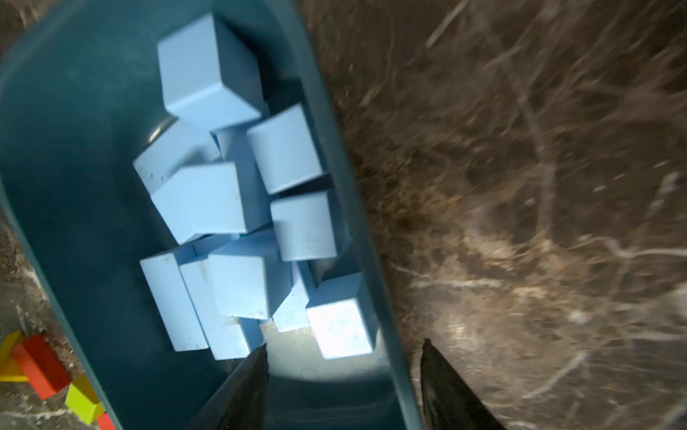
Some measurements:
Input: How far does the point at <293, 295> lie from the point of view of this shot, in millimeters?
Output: 145 mm
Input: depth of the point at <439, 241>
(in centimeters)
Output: 13 cm
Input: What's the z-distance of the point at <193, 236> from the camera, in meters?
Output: 0.14 m
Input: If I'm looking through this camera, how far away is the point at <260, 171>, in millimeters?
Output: 120 mm
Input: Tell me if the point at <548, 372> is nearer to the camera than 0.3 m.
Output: Yep
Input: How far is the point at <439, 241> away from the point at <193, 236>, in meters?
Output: 0.14 m
